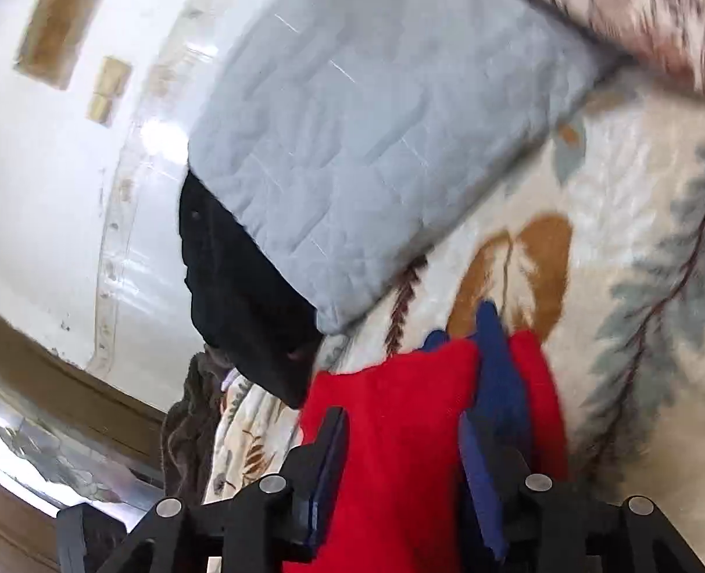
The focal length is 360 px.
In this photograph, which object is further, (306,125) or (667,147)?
(306,125)

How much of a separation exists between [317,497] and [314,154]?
0.332 meters

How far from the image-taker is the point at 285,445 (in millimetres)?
443

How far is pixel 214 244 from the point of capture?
0.490 meters

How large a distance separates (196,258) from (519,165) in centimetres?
58.3

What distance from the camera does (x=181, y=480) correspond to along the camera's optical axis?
72.2 centimetres

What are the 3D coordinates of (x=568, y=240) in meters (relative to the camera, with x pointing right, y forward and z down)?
(0.132, 0.192, -0.031)

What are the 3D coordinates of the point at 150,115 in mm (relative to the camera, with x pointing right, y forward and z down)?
(-468, 657, -395)

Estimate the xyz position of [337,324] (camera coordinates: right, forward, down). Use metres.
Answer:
(-0.017, 0.414, 0.044)

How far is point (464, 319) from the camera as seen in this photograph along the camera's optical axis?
0.252m

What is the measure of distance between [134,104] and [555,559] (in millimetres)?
939

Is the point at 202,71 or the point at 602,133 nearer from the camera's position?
the point at 602,133

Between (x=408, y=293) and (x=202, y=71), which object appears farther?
(x=202, y=71)

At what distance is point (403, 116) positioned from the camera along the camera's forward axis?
0.298 meters

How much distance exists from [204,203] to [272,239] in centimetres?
37.8

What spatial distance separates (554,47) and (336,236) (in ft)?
0.908

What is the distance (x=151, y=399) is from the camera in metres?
1.214

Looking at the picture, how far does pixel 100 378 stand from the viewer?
112.3 centimetres

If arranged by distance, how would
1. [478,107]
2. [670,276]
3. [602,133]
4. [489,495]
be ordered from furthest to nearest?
[478,107] → [602,133] → [670,276] → [489,495]

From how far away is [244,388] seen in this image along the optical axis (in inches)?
26.17

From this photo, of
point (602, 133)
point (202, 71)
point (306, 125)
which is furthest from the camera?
point (202, 71)

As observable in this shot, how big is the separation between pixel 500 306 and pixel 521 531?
0.184m

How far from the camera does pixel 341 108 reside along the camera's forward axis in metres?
0.326
